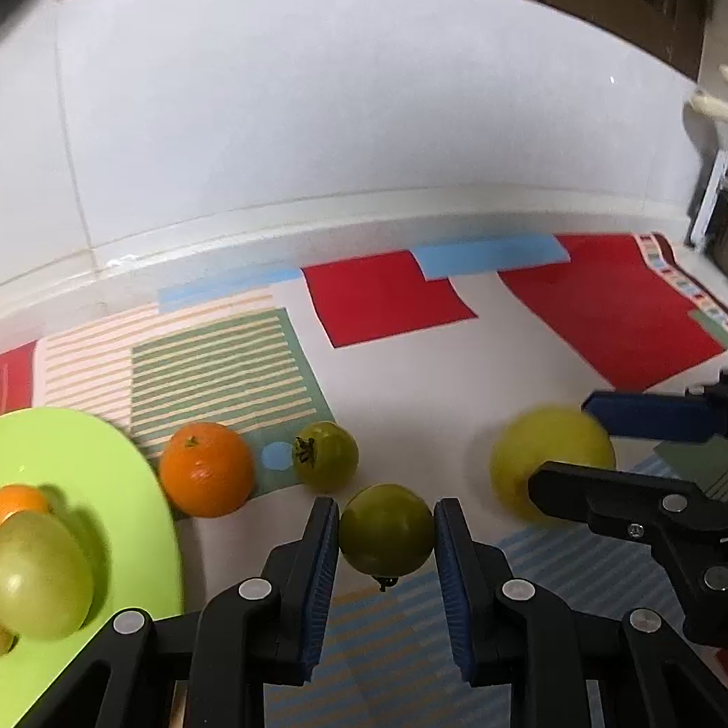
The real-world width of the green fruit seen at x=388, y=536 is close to 28 millimeters.
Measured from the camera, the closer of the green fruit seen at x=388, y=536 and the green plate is the green fruit.
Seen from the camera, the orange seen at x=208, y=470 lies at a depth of 156 millimeters.
